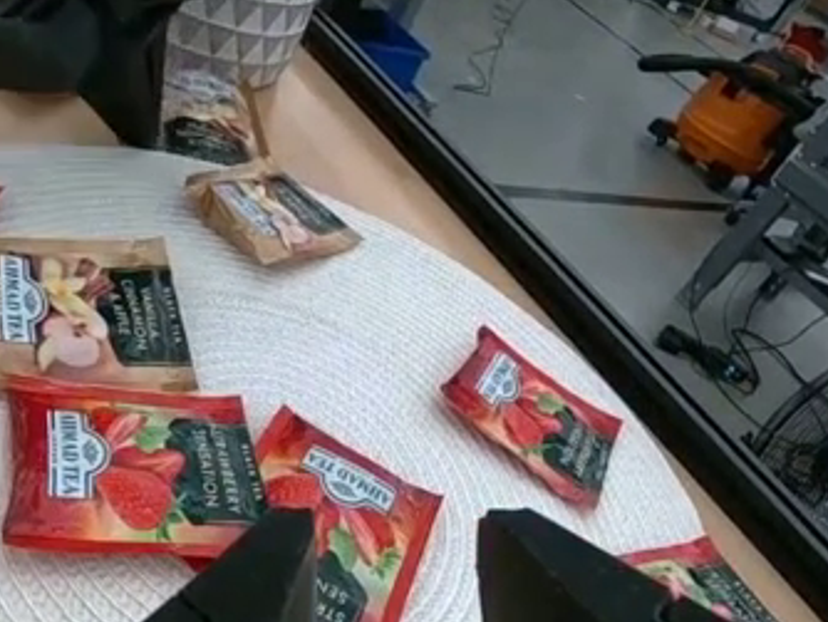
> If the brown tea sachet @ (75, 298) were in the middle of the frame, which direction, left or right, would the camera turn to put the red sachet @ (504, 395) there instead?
Right
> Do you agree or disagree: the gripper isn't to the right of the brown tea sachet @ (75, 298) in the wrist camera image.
Disagree
